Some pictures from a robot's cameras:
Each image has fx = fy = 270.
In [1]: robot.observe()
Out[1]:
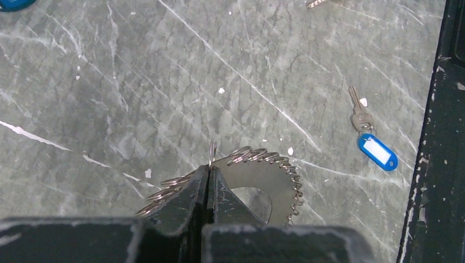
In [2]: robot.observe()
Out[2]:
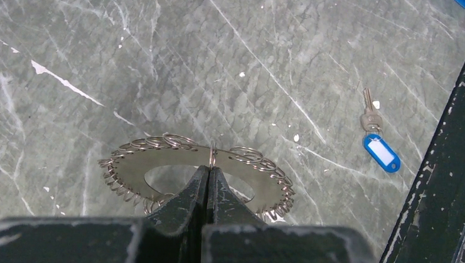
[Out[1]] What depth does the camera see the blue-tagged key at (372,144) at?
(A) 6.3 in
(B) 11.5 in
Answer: (B) 11.5 in
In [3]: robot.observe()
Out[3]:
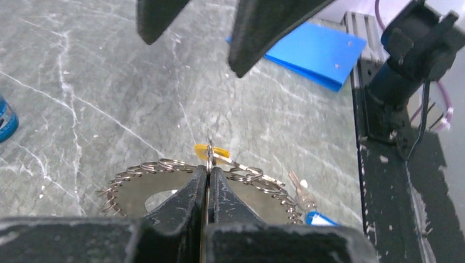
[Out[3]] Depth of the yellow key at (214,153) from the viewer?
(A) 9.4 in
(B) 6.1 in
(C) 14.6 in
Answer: (B) 6.1 in
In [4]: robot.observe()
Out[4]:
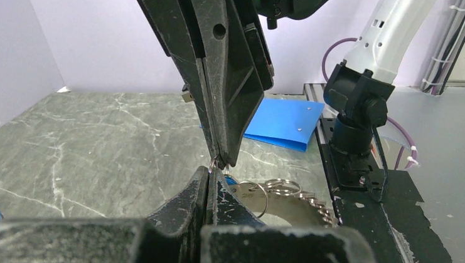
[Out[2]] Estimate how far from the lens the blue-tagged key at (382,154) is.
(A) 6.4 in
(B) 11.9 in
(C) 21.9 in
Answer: (B) 11.9 in
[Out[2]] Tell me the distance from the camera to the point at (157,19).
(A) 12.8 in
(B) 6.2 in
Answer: (A) 12.8 in
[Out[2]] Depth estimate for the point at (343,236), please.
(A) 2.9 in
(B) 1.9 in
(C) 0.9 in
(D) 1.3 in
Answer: (D) 1.3 in
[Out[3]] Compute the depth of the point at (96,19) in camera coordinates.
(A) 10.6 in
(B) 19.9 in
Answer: (B) 19.9 in
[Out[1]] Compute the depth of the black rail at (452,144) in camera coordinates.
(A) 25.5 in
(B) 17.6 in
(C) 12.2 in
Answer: (C) 12.2 in
